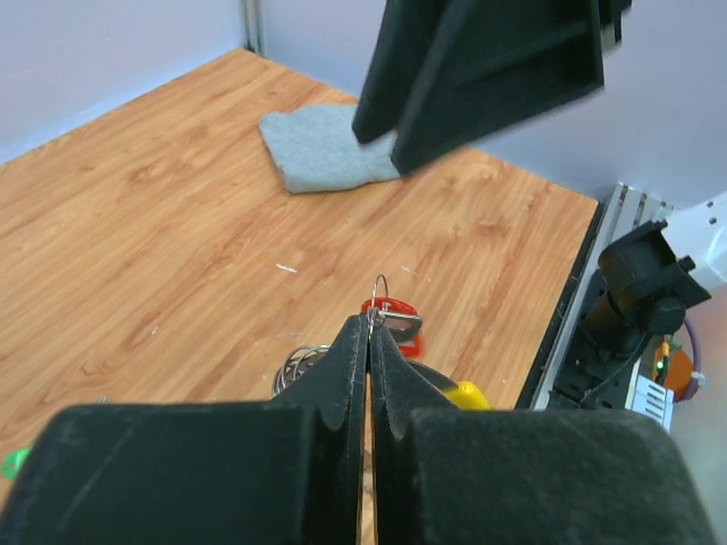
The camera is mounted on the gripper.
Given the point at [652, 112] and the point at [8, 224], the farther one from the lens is the point at [652, 112].
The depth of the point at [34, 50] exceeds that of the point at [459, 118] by 405 mm.
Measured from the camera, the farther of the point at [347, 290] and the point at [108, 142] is the point at [108, 142].
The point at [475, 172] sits 682 mm from the camera.
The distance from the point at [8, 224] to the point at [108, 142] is 180 mm.
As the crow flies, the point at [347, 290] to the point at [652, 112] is 500 mm.
